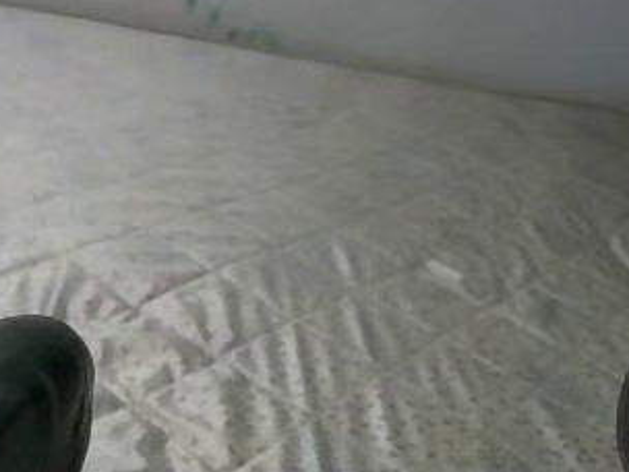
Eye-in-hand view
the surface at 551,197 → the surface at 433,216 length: 23.3 cm
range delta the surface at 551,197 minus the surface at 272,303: 39.5 cm
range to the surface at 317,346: 72.5 cm
